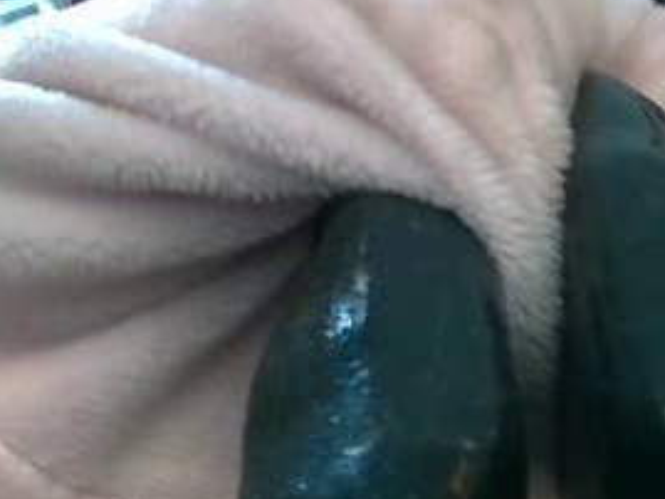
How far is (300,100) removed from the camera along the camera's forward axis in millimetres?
76

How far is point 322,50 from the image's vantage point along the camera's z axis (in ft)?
0.249

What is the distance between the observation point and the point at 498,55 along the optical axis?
3.00 inches

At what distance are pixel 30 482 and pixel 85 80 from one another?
3.5 cm

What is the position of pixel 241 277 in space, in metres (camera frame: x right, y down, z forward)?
(-0.008, 0.002, 0.083)

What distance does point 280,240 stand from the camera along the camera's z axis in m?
0.082

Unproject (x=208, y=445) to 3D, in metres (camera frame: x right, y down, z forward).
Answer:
(-0.010, 0.016, 0.085)

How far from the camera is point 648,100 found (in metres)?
0.087

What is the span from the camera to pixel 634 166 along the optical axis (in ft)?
0.232

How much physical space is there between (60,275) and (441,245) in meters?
0.033

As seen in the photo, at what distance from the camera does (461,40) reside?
0.249ft

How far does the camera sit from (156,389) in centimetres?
8.5

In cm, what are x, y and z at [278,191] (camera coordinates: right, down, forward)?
(-0.4, -0.5, 7.7)

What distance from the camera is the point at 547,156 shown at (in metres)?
0.073

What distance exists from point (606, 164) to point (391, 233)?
1.7 centimetres
